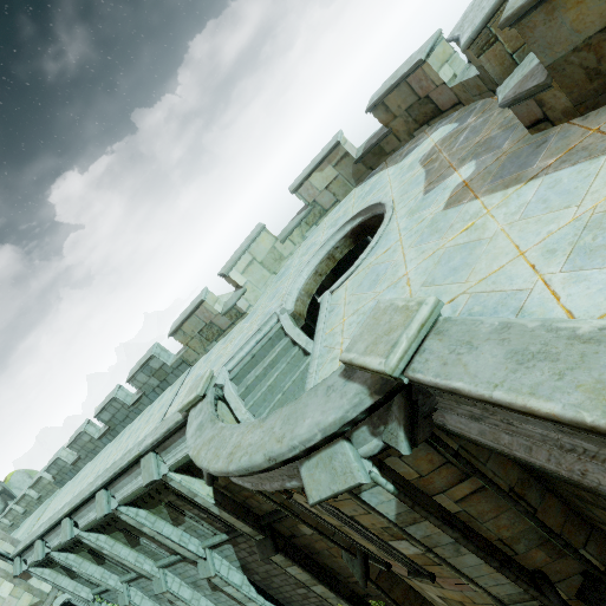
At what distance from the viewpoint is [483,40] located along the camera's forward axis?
5309mm

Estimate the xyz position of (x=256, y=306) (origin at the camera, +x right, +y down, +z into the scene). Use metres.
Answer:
(-1.52, 0.12, 11.95)

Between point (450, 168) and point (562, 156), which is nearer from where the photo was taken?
point (562, 156)

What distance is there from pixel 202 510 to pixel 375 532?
8.47 m

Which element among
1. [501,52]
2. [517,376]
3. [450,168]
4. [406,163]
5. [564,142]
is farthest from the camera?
[406,163]

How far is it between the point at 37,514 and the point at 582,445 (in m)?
28.0

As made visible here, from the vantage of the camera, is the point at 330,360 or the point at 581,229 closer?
the point at 581,229

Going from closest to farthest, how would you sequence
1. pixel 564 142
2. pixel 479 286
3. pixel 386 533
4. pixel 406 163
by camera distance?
pixel 479 286
pixel 564 142
pixel 386 533
pixel 406 163

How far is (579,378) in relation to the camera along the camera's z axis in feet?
7.85

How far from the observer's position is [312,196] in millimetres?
12521

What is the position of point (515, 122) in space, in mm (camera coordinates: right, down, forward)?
(3200, -2746, 6031)

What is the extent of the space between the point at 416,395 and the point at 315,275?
6464mm

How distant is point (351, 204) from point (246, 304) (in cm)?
449

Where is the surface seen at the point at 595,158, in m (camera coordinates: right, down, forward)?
(2.86, -1.42, 3.96)

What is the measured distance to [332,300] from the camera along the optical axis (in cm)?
702

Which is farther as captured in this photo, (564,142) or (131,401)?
(131,401)

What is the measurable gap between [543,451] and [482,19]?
529cm

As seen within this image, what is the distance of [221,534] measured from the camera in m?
13.1

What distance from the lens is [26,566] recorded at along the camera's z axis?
17.9m

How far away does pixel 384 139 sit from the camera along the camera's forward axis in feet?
35.9

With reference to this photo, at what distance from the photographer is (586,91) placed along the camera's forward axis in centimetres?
445

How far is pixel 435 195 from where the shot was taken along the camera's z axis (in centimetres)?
657

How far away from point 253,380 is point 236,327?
11.0 feet
